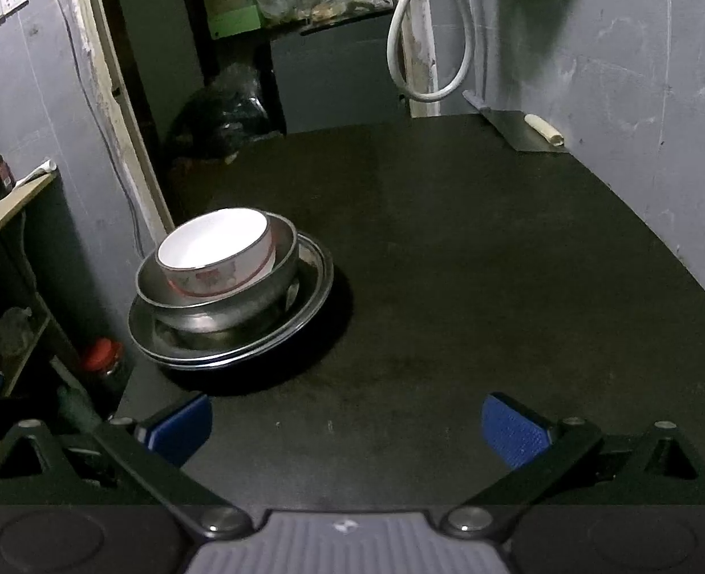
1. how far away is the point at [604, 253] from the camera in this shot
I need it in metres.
Roughly 0.328 metres from the viewpoint.
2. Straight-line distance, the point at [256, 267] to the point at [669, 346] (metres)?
Somewhere around 0.300 metres.
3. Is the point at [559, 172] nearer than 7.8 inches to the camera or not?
No.
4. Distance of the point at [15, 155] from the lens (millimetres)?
Roughly 837 millimetres from the viewpoint.
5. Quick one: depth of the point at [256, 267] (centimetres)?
About 27.7 centimetres.
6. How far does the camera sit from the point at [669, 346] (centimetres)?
I'd estimate 23.8 centimetres.
